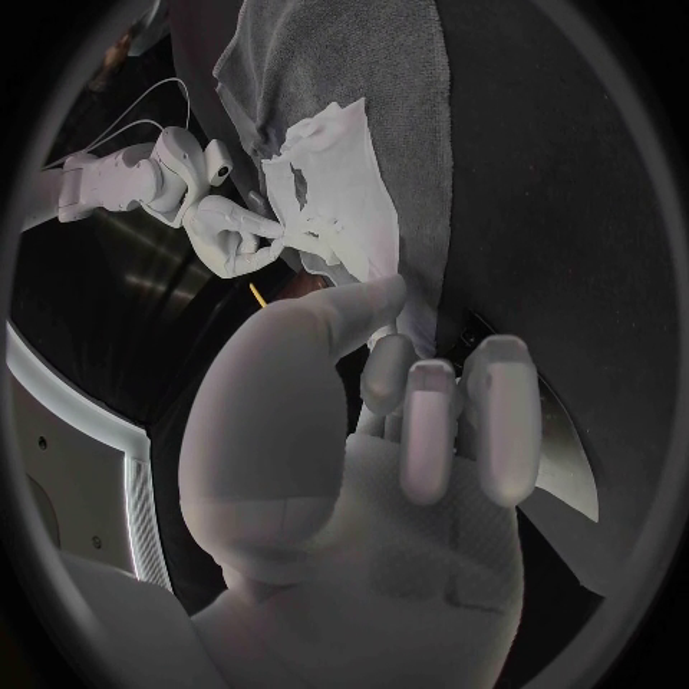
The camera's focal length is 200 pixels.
### Out of point (279, 207) and the mask at (338, 187), which is closer in?
The mask at (338, 187)

### What distance is point (317, 155) from the camera at, in cm?
Roughly 13.0 cm

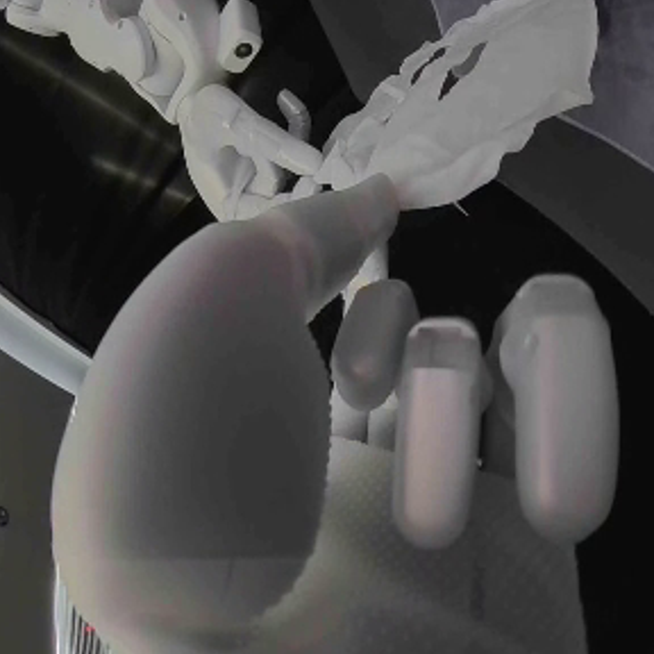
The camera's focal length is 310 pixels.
### Out of point (175, 76) and point (437, 30), which is closer in?
Point (175, 76)

### What distance is point (200, 73) from the camera at, in cm?
Roughly 23.4 cm

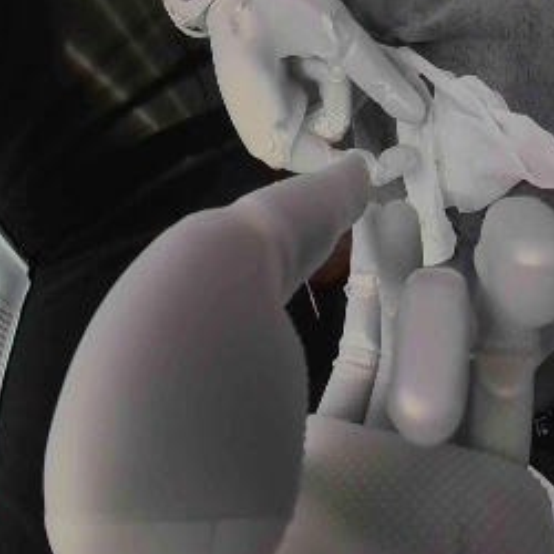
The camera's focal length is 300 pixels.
### Out of the mask at (488, 142) and point (550, 160), which is closer in?
Point (550, 160)

### What distance is point (508, 173) from the camera at, in cm?
Roughly 12.8 cm

